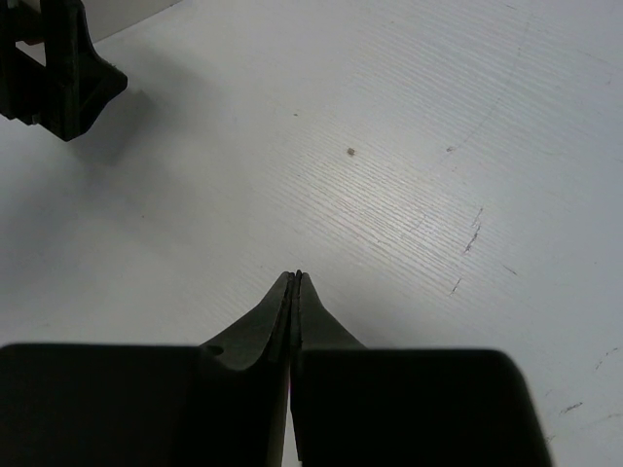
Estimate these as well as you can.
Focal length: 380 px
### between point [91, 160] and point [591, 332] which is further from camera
Point [91, 160]

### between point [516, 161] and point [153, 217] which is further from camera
Point [153, 217]

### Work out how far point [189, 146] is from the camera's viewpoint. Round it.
33 cm

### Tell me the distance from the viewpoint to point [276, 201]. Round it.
31 cm

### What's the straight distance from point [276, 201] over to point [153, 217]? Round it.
11 cm

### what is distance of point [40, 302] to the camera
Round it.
35 cm

